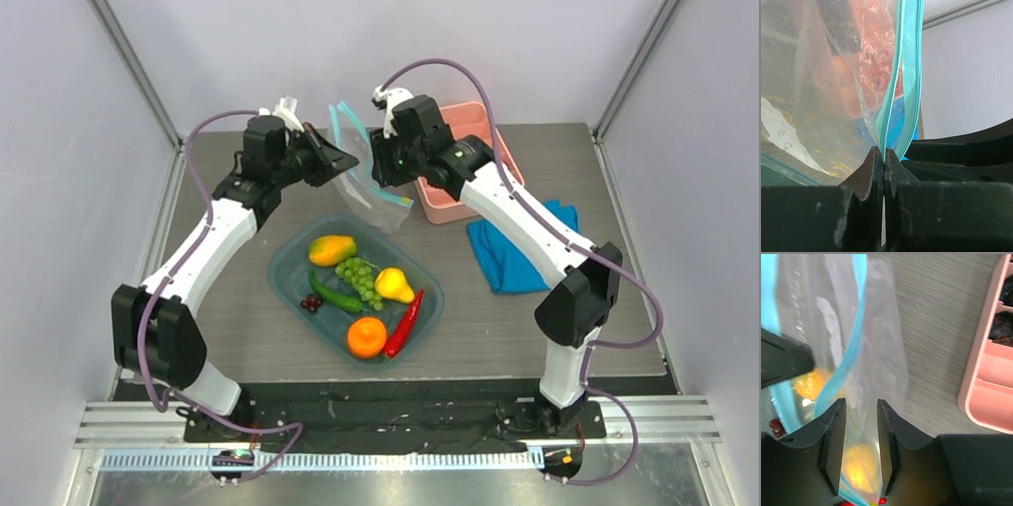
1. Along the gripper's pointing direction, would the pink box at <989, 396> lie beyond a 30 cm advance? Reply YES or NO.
NO
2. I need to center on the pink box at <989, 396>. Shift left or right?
Right
